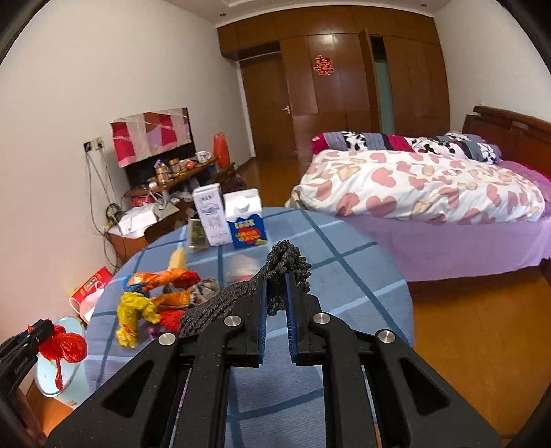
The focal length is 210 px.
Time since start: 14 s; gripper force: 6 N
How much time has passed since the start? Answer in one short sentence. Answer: 14 s have passed since the start.
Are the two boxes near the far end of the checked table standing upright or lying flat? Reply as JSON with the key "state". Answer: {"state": "upright"}
depth of the spot at 352,301
Give it in m. Answer: 0.27 m.
distance from the spot at 158,163 to the bed at 430,186 in m? Answer: 1.79 m.
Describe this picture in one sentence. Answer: A bedroom with a floral-covered bed, dark wooden wardrobes and a table with a blue checked cover holding boxes and a pile of colourful cloth, with black gripper parts in the foreground.
For this image, determine the depth of the bed at 430,186. Give it in m. Answer: 0.65 m.
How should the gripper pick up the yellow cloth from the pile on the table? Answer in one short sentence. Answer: Pinch a loose fold and lift slowly so the other cloths aren't dragged along.
